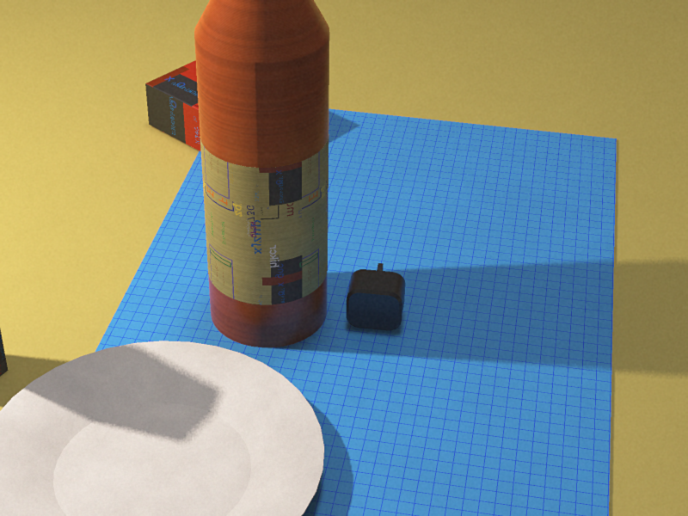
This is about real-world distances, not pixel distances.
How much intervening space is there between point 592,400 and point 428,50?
21.19 inches

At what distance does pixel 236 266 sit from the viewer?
0.90 metres

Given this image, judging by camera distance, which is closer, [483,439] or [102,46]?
[483,439]

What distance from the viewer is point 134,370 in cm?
90.0

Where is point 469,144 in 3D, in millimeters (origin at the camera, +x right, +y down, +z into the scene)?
(115, -103, 1177)

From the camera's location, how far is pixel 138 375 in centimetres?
89.8

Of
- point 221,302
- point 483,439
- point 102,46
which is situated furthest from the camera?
point 102,46

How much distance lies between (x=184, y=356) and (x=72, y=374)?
0.08 metres

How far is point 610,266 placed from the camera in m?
1.03

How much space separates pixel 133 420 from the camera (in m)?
0.87

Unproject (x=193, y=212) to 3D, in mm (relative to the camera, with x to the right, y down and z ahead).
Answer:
(-126, -38, 1082)

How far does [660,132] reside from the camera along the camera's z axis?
1.21 metres

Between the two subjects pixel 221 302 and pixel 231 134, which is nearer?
pixel 231 134

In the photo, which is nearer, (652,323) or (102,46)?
(652,323)

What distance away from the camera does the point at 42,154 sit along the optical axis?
3.794 feet

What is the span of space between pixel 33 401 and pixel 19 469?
0.194 feet

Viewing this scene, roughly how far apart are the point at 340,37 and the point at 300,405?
588 millimetres

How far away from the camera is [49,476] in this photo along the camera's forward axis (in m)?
0.83

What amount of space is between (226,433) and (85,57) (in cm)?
57.7

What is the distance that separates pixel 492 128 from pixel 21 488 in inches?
22.89

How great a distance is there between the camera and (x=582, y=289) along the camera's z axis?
1.00 metres

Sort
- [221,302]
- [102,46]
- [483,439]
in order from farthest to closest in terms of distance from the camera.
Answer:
[102,46] > [221,302] > [483,439]

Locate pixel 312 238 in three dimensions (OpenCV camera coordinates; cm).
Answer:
(-2.2, -1.4, 90.4)
